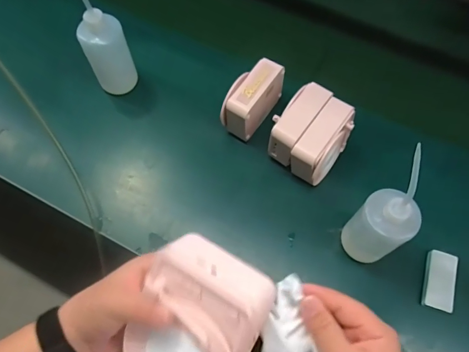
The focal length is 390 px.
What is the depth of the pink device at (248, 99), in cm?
70.0
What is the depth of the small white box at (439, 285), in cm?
61.5
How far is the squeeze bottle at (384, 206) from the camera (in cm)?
54.2
